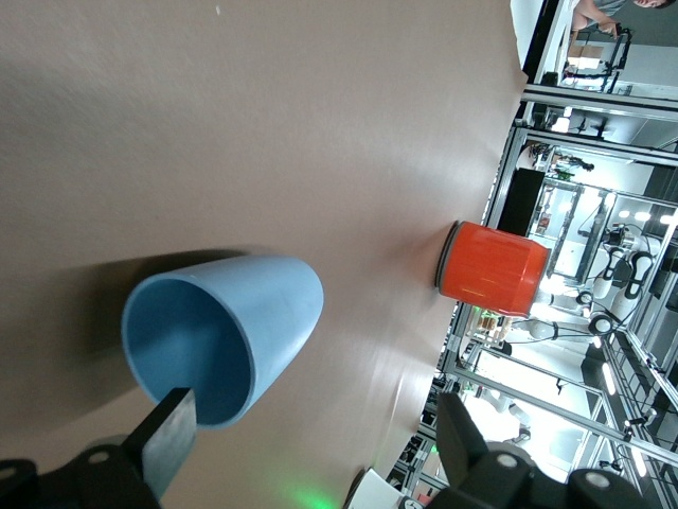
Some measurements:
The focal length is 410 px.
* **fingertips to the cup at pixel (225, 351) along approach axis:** 7.7 centimeters
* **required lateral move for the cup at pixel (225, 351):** left
